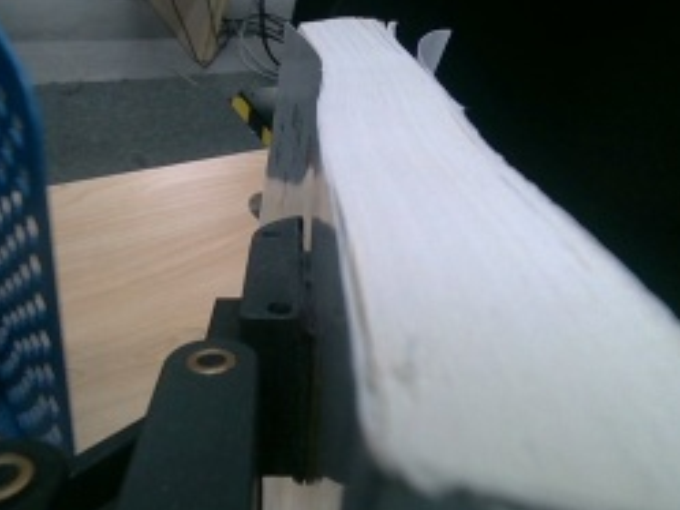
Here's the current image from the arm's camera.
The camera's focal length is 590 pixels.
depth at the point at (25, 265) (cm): 23.7
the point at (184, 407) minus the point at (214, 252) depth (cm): -46.6
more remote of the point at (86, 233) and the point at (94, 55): point at (94, 55)
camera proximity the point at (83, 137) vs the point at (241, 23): point at (83, 137)
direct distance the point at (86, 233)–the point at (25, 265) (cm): 26.9
